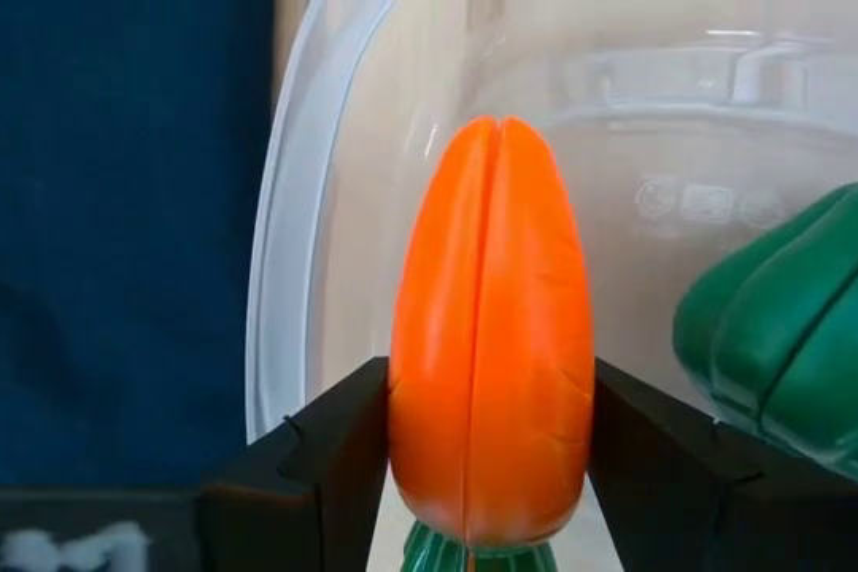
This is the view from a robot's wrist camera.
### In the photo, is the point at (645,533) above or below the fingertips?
below

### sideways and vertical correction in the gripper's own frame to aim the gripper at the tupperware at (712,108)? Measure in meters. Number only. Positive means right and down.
[0.052, -0.053]

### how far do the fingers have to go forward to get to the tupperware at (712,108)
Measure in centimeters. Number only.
2.5

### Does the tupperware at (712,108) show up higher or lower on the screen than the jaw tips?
higher

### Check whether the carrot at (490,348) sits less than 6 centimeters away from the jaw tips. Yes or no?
yes

